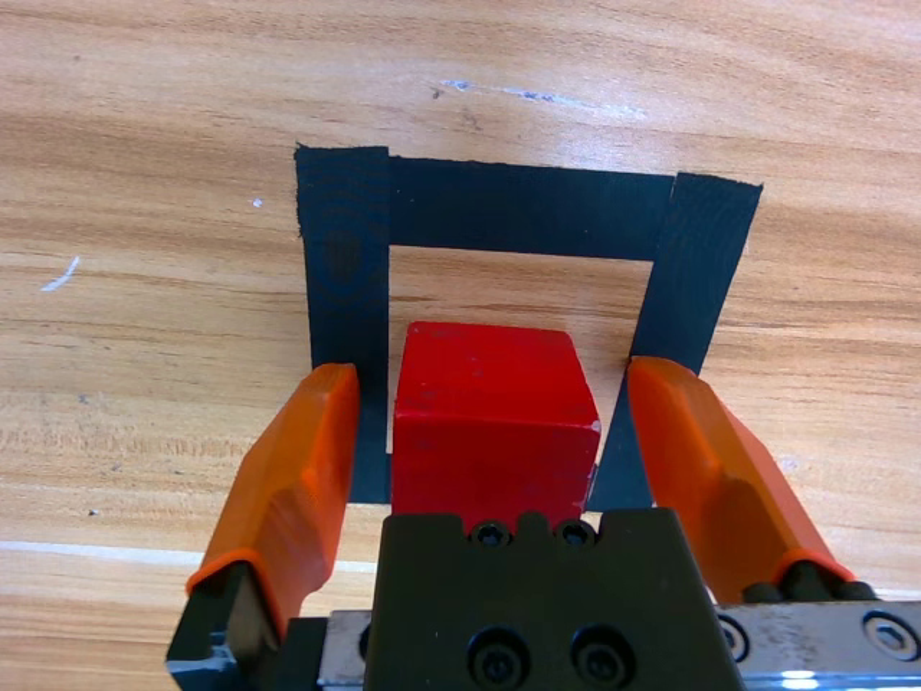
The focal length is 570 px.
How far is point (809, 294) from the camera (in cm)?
13.8
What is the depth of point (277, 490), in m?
0.093
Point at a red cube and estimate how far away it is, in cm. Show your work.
Position in the image: (497, 428)
Edges: (395, 423), (599, 435)
Apparent size = √((599 − 395)² + (435 − 423)²) = 204 px
True size ≈ 3.9 cm
Depth = focal length × true size / apparent size = 570 × 3.9 / 204 = 10.9 cm
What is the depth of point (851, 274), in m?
0.135
